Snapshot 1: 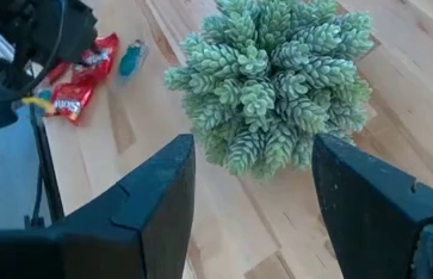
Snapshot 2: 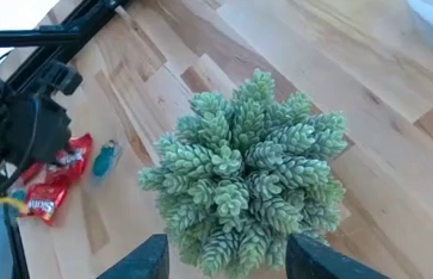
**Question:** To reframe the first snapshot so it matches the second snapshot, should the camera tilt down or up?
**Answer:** up

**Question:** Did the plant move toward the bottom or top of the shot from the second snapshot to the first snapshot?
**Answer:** top

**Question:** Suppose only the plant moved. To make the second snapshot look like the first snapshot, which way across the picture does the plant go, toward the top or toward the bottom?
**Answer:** toward the top

